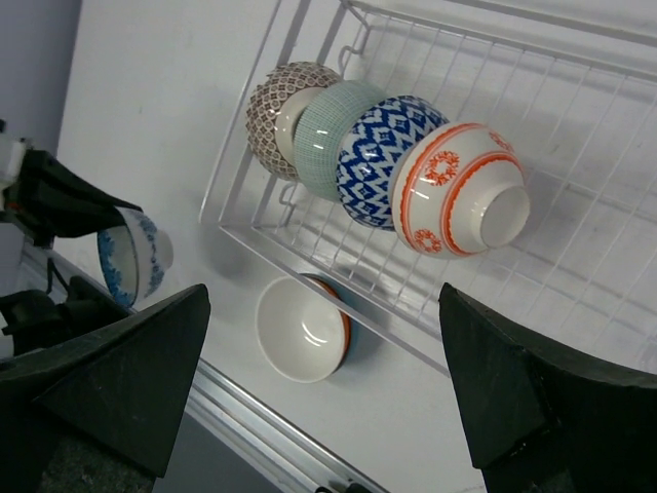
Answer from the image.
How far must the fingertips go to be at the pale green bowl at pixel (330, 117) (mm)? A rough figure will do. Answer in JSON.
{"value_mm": 211}
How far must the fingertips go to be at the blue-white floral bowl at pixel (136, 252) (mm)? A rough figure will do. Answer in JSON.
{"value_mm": 344}
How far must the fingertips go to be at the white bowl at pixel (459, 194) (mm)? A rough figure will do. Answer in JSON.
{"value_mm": 164}
